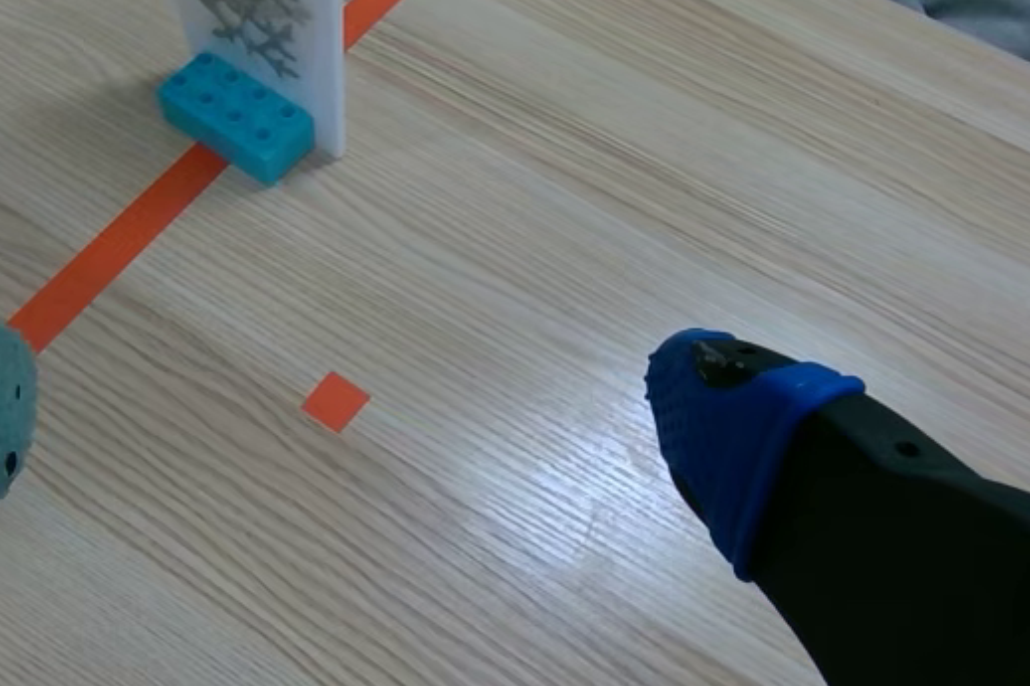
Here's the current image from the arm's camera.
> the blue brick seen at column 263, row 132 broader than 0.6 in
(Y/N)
Y
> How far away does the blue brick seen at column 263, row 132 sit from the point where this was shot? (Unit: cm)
I'd estimate 33.9 cm.
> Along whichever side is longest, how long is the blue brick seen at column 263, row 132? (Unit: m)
It's 0.067 m long.
